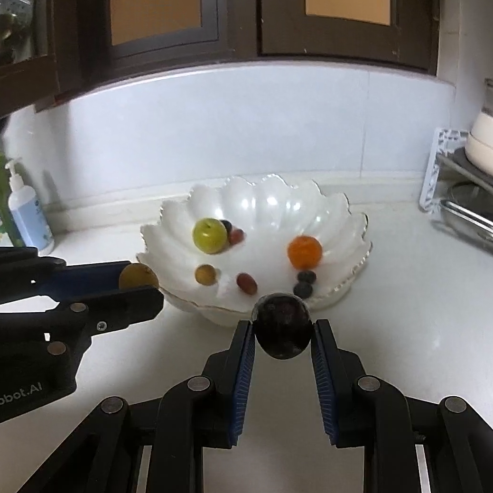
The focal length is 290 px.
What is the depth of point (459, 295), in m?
0.343
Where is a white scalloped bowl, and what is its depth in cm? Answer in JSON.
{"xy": [274, 211], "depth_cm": 45.7}
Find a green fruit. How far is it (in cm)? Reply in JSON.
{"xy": [210, 237], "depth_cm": 38.1}
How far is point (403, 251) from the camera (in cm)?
42.2
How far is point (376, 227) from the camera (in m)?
0.472
